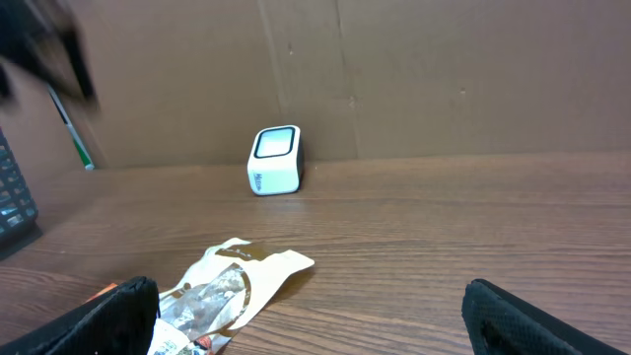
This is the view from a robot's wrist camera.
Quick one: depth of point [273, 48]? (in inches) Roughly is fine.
24 inches.

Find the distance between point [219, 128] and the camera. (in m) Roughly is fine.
0.74 meters.

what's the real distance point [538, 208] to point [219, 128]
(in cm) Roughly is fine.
62 centimeters.

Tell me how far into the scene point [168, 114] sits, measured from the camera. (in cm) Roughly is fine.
77 centimeters.

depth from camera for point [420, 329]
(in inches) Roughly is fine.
11 inches.

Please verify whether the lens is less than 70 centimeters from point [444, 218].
Yes.

